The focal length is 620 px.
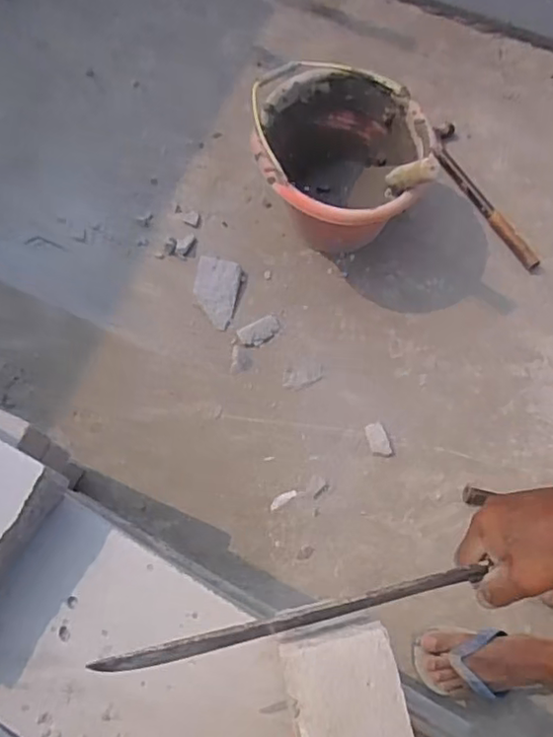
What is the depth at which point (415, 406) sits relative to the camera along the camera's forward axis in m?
1.057

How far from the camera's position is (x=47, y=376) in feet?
3.564

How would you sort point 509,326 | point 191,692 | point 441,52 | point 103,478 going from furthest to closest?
point 441,52 > point 509,326 > point 103,478 > point 191,692

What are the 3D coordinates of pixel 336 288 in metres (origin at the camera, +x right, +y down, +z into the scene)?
(0.111, -0.145, 1.140)

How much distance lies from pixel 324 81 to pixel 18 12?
0.760 metres

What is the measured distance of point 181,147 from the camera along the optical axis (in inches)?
49.54

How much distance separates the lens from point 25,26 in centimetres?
137.0

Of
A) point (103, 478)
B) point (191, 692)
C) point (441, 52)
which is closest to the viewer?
point (191, 692)

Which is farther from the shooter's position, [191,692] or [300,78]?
[300,78]

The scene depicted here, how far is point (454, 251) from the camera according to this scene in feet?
3.800

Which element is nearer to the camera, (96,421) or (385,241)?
(96,421)

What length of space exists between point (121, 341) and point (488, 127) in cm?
84.8

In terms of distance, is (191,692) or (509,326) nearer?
(191,692)

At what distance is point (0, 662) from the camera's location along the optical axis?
1.879 feet

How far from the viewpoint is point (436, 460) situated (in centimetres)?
102.1

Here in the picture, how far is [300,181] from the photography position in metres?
1.219

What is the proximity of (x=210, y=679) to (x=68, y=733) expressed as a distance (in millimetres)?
136

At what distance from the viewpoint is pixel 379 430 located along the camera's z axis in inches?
40.79

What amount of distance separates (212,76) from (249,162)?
225mm

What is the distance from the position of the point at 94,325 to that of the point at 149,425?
0.718 feet

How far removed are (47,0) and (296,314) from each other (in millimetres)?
927

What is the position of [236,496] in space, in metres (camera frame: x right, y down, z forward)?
(-0.065, 0.212, 1.002)

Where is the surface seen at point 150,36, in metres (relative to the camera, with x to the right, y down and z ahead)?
(-0.261, -0.692, 1.350)
